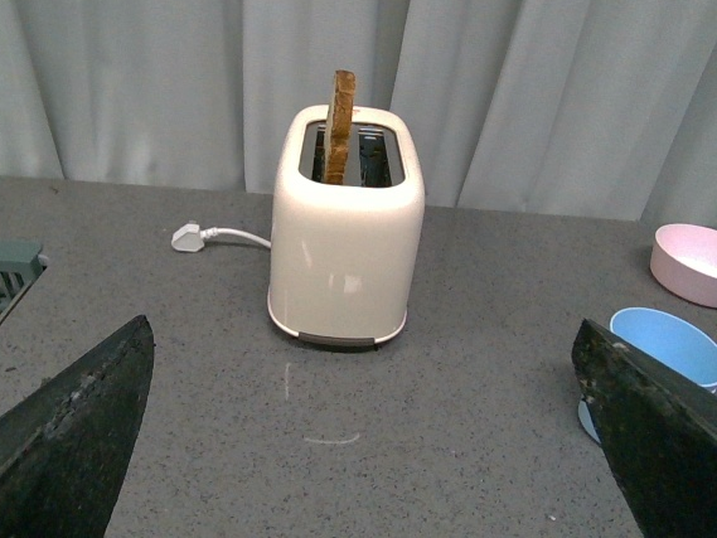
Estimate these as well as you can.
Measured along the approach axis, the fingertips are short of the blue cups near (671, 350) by 0.227 meters.
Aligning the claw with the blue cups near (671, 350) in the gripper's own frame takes 0.281 meters right and 0.211 meters down.
